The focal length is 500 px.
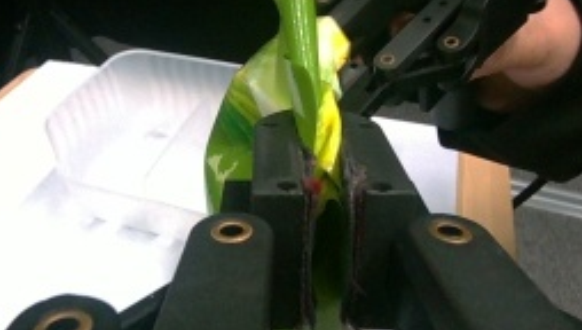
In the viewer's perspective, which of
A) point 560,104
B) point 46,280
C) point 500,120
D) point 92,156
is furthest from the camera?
point 92,156

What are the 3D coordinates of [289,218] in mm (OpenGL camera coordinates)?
(0, -8, -78)

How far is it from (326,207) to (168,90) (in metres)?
0.418

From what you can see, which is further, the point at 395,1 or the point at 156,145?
the point at 156,145

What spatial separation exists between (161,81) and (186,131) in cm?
8.2

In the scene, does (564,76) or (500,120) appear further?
(500,120)

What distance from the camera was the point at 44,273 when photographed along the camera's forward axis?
383mm

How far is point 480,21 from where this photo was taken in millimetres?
173

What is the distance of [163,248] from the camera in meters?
0.407

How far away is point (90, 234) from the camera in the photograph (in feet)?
1.358

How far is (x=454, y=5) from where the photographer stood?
0.599 ft

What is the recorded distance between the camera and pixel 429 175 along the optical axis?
0.483 metres

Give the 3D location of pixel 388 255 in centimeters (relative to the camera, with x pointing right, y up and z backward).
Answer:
(1.5, -1.4, -7.9)

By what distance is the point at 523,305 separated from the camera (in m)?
0.057

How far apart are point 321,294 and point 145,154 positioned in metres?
0.425

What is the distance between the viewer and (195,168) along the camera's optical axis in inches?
16.94

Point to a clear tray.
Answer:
(124,138)

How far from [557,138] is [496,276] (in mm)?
241
